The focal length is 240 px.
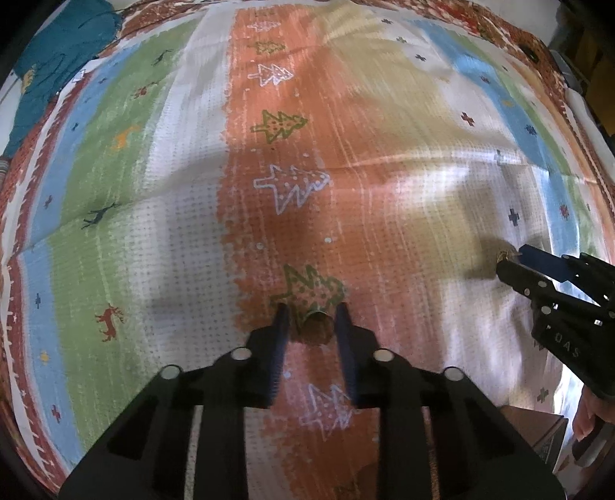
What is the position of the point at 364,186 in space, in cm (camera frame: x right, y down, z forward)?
(3.2, -4.1, 13.8)

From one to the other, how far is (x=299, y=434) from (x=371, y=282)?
0.098 metres

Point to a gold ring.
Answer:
[316,322]

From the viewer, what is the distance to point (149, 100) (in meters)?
0.156

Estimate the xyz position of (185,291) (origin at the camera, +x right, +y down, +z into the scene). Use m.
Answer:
(-0.070, 0.021, 0.117)

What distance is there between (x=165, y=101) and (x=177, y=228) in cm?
14.5

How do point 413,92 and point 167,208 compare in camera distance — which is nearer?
point 167,208

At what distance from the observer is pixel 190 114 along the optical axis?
153 mm

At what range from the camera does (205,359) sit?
109 millimetres

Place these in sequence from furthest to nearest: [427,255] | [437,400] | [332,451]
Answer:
[427,255] → [332,451] → [437,400]

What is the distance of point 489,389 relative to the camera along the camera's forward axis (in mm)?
118

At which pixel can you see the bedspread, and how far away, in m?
[154,192], 0.126 m

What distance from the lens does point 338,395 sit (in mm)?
114

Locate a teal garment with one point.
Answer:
(50, 69)

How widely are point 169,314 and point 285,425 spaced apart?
8.9 centimetres

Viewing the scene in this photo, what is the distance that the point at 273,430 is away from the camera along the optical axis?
0.101 metres

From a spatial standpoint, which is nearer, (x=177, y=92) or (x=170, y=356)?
(x=170, y=356)

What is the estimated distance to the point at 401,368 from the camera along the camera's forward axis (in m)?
0.070

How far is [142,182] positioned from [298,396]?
174 mm

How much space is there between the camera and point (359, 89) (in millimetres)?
170
